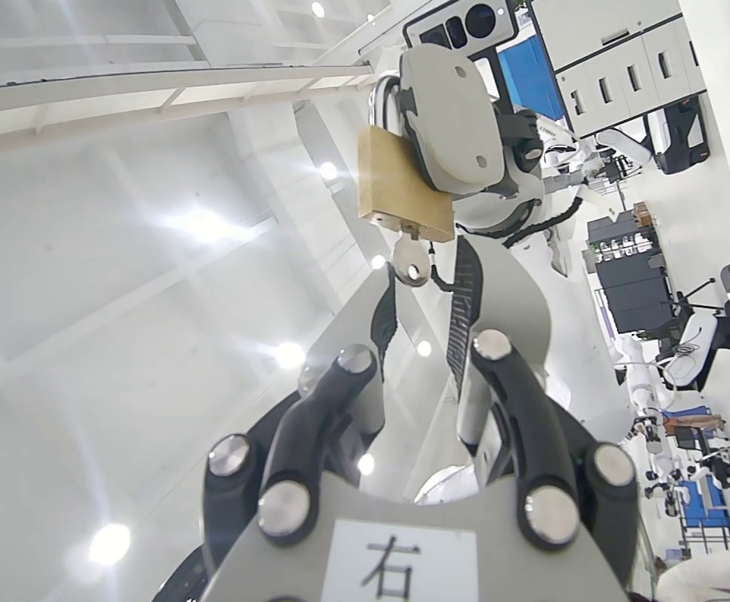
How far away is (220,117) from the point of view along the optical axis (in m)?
3.69

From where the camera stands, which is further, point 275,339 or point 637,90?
point 275,339

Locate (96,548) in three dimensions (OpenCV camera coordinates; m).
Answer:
(-1.839, 1.698, 2.636)

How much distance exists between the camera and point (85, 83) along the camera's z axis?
2.52 metres

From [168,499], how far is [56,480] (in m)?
0.77

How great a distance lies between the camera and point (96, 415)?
276.5cm

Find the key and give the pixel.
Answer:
[412, 264]

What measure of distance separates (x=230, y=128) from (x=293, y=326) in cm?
219.2

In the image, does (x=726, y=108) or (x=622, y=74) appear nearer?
(x=726, y=108)

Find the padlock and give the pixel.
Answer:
[400, 181]

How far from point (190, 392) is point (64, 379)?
2.855 feet

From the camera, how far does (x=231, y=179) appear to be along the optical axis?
3.69 m

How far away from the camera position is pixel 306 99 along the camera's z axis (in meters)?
4.45

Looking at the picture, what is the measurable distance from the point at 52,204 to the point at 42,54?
3.889 feet

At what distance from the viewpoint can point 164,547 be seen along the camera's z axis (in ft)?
9.53

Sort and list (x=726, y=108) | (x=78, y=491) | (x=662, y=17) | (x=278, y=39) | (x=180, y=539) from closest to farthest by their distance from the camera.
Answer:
1. (x=726, y=108)
2. (x=662, y=17)
3. (x=78, y=491)
4. (x=180, y=539)
5. (x=278, y=39)

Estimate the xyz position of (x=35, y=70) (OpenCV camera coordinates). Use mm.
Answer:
(-2484, -1694, 2558)

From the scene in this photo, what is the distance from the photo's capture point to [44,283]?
2.64m

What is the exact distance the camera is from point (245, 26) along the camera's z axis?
12.458ft
